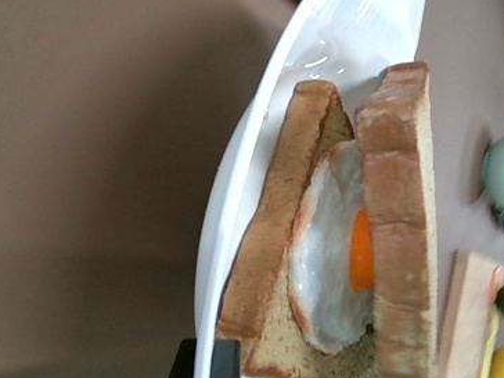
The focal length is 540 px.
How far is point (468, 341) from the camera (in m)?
0.74
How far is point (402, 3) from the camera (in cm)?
22.0
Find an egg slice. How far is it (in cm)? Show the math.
Pixel: (330, 255)
Opposite edges: (326, 155), (333, 354)
Span in pixels = sqrt((333 - 326)**2 + (354 - 155)**2) = 199 px
True span ~ 7.6 cm
Depth = focal length * true span / span in pixels = 540 * 7.6 / 199 = 20.6 cm
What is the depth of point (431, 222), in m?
0.19
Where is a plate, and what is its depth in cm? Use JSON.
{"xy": [349, 29], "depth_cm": 21.1}
